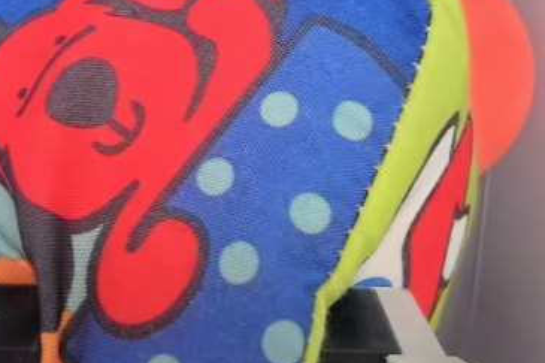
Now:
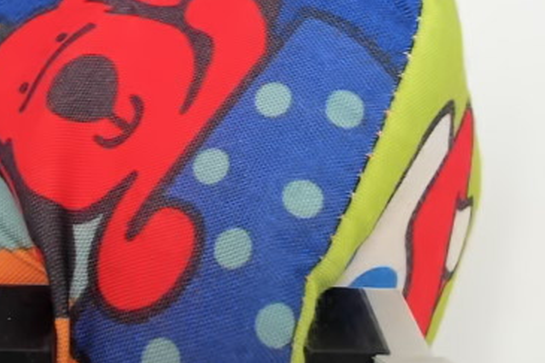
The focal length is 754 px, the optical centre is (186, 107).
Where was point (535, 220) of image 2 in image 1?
out of view
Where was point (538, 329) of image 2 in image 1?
out of view
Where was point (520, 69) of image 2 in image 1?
out of view
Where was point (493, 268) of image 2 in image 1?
out of view
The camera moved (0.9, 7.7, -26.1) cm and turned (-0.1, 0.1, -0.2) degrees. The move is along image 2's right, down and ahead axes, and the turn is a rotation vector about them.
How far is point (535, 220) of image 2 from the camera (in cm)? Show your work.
Same point in image 1: out of view, so can't triangulate
Depth by eye ~ 52.5 cm
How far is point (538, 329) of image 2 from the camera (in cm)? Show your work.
Same point in image 1: out of view, so can't triangulate
Depth by eye ~ 54.8 cm
